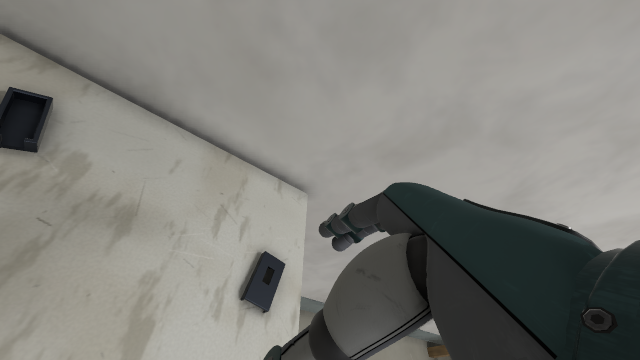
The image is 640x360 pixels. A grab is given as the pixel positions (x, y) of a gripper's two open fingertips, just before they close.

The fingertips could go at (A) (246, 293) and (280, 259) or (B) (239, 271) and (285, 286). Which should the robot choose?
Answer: B

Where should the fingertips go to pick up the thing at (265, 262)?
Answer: [[245, 270], [280, 291]]

